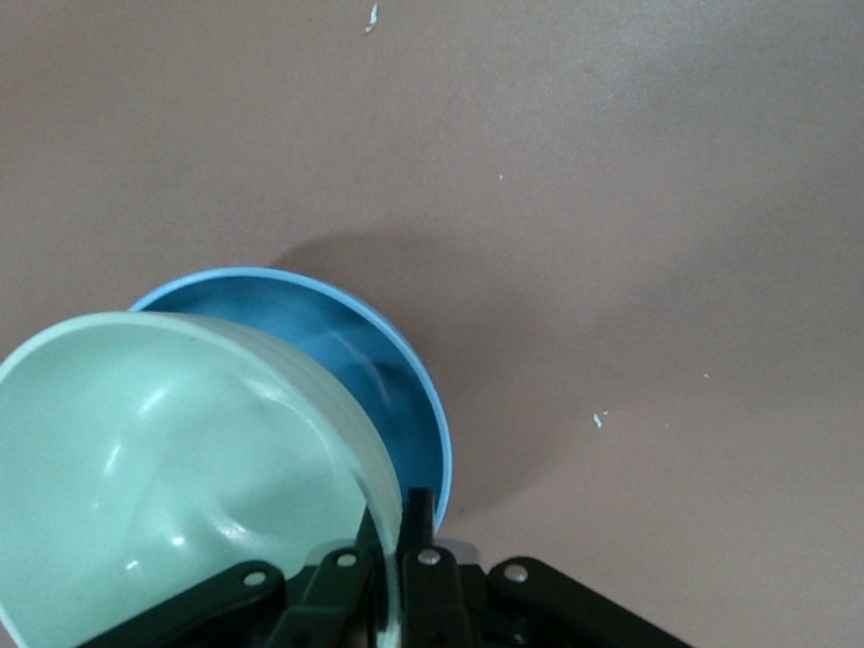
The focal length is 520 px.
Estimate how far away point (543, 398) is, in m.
0.218
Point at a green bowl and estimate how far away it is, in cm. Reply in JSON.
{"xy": [178, 448], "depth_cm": 18.3}
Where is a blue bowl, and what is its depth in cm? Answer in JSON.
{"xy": [299, 309], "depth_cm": 20.3}
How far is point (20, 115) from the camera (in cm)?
21.0
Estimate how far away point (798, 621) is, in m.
0.231
